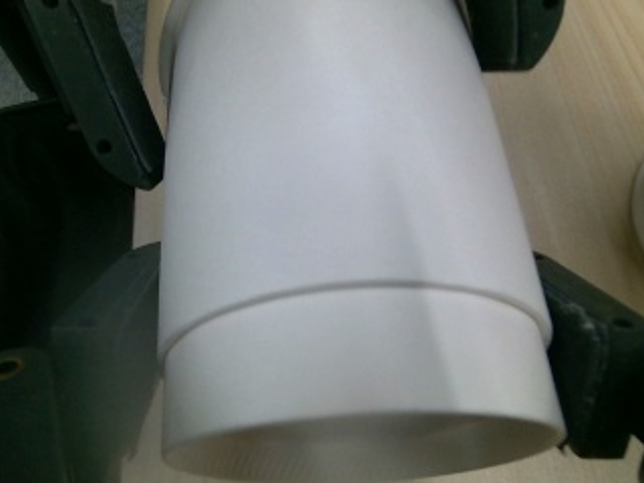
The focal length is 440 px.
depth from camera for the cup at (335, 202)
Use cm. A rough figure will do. about 5 cm
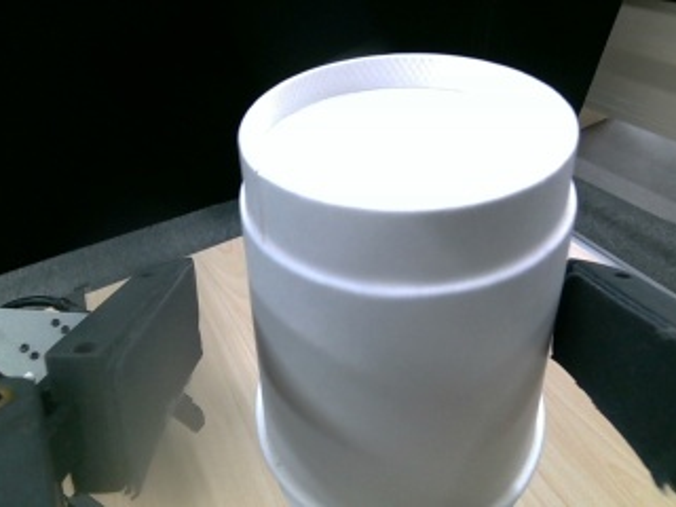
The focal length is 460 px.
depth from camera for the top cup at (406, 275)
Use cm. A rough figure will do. about 7 cm
